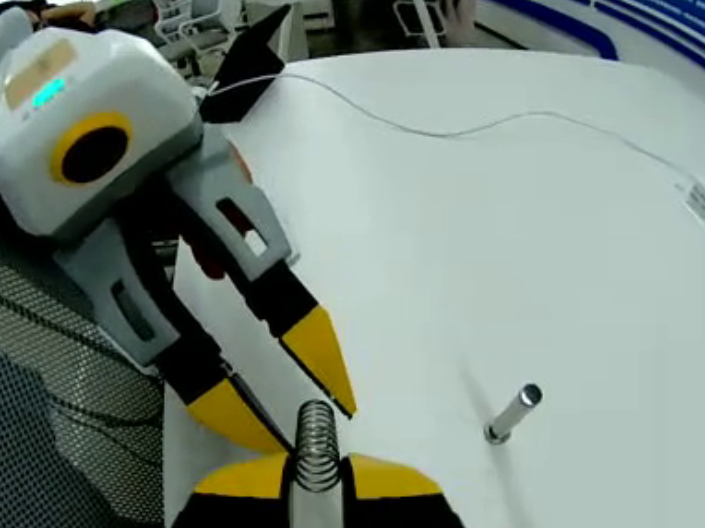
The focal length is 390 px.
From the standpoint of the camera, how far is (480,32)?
3508 mm

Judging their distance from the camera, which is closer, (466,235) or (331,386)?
(331,386)

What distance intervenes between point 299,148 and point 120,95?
1.151 feet

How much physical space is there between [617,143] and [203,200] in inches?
21.25

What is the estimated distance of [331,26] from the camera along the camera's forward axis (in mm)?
3657

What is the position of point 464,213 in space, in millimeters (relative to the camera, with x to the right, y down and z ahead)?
(100, -45, 335)

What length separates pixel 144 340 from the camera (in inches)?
4.88

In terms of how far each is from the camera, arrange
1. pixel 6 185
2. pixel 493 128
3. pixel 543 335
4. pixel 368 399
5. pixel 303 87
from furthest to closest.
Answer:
pixel 303 87
pixel 493 128
pixel 543 335
pixel 368 399
pixel 6 185

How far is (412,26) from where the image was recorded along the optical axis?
6.652 feet

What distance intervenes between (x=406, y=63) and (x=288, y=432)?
61.0cm

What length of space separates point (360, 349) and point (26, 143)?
0.220 m

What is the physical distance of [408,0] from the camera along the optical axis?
1.862 metres

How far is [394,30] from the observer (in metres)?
2.183

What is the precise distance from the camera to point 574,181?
14.50 inches

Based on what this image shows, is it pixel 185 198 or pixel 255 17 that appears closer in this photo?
pixel 185 198

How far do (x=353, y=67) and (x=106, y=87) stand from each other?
0.599 m

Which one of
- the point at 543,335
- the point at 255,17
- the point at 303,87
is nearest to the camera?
the point at 543,335

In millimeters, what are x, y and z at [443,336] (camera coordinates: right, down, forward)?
(62, 49, 254)

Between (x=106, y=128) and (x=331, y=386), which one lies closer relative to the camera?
(x=106, y=128)

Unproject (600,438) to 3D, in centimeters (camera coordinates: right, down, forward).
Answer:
(16.2, 10.9, 19.4)

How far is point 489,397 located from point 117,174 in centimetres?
22.8

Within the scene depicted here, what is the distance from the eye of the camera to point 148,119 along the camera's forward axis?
92mm

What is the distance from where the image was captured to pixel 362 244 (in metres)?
0.314
